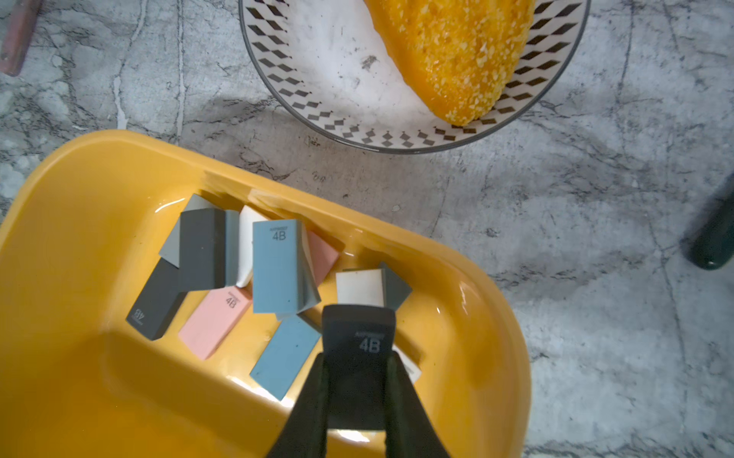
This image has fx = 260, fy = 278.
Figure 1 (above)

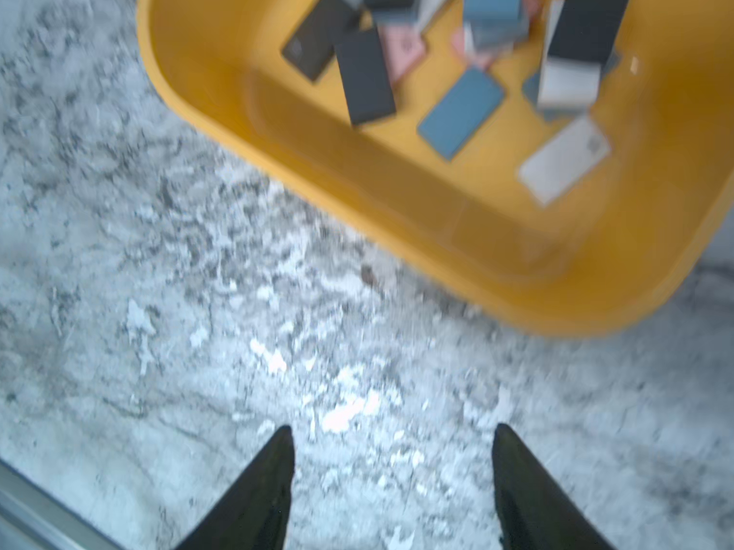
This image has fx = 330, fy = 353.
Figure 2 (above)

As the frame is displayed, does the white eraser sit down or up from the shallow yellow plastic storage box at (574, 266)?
up
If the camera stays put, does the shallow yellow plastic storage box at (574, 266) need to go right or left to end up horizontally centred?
left
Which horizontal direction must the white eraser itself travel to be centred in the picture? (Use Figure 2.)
left
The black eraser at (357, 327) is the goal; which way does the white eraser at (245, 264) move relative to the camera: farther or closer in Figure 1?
closer
